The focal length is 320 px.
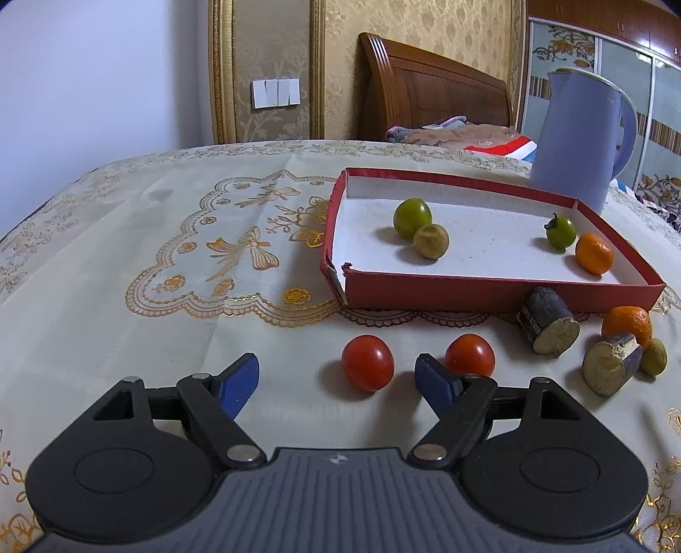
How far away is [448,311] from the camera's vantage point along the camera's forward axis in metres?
0.198

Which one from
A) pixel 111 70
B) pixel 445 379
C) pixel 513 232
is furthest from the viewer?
pixel 111 70

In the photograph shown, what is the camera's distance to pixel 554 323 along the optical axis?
153mm

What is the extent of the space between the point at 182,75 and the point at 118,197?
0.575 metres

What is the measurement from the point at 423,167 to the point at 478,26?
2.027 meters

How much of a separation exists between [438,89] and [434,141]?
1.798 feet

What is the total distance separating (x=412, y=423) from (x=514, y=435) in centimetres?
8.2

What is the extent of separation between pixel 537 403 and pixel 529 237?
27.2 centimetres

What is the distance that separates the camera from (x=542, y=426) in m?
0.061

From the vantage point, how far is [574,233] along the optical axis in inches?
10.08

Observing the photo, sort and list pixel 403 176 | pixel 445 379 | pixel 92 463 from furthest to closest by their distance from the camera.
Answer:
1. pixel 403 176
2. pixel 445 379
3. pixel 92 463

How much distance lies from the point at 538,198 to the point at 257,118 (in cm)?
80.4

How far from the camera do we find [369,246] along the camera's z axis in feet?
0.846

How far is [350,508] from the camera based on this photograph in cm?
4.5

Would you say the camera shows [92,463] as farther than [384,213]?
No

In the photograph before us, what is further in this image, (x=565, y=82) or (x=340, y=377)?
(x=565, y=82)

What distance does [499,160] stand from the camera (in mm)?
586

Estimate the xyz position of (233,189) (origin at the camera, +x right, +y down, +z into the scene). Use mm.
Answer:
(-128, -116, 370)

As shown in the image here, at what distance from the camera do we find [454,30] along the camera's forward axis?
1.328 metres

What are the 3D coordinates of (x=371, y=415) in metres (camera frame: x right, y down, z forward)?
(0.016, 0.062, 0.139)

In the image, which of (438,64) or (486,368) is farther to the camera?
(438,64)

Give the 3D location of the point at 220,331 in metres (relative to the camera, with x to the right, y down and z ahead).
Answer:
(-0.069, 0.028, 0.179)

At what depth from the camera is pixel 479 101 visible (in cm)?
163.1
